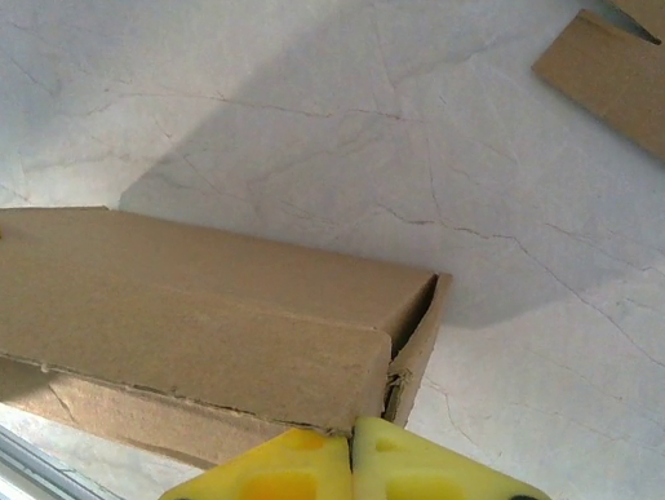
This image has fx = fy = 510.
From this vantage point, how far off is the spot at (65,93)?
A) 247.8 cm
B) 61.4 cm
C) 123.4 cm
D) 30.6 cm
D) 30.6 cm
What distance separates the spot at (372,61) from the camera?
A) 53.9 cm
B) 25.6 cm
B) 25.6 cm
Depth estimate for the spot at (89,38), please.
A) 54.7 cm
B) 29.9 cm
B) 29.9 cm
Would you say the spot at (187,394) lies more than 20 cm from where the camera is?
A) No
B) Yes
A) No
